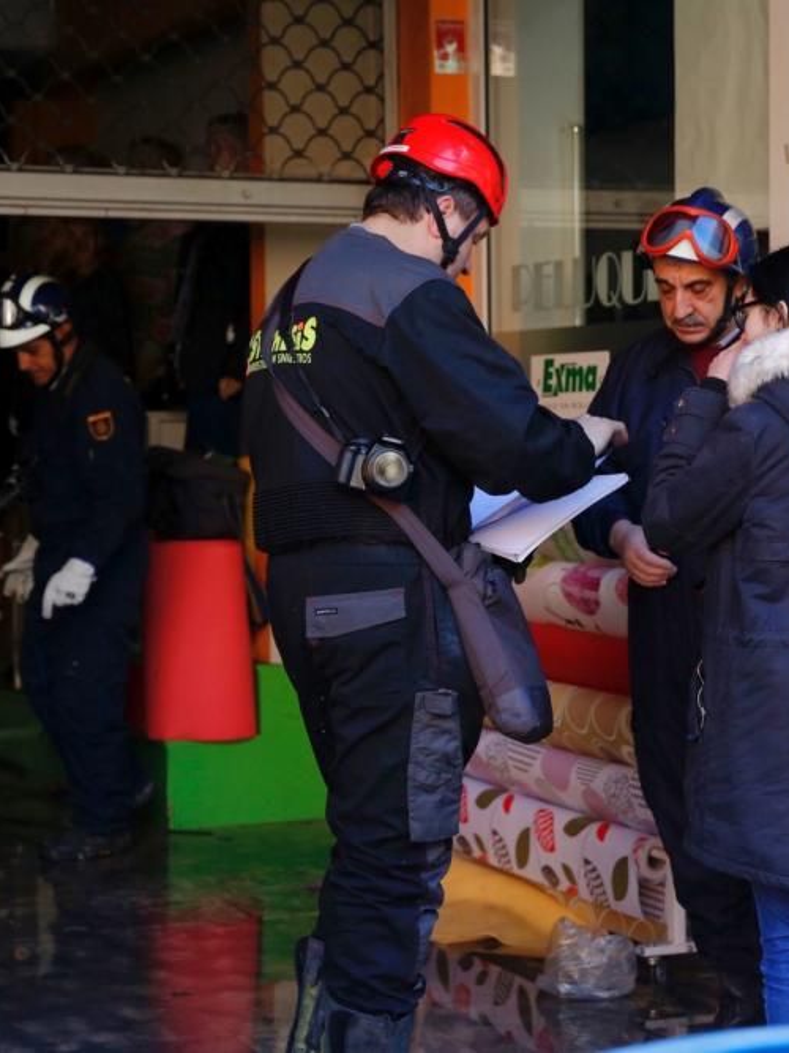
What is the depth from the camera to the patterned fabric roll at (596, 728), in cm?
478.5
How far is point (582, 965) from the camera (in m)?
4.60
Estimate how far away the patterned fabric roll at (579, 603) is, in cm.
484.0
